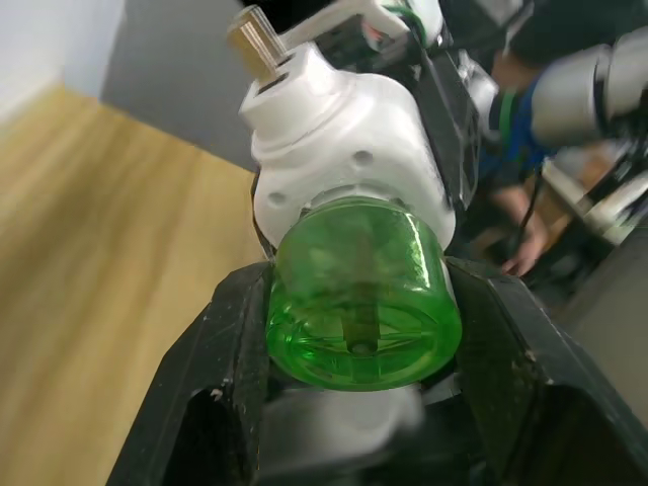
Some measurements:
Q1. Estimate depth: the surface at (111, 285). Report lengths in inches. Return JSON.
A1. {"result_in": 13.6}

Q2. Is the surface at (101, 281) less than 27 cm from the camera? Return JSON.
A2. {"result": false}

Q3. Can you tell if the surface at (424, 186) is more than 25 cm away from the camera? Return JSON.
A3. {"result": false}

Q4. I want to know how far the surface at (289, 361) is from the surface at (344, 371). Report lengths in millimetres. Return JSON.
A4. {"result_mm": 13}

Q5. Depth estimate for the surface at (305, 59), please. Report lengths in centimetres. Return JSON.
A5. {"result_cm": 9.9}

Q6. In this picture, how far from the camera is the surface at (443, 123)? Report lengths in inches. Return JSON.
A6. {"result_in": 4.6}

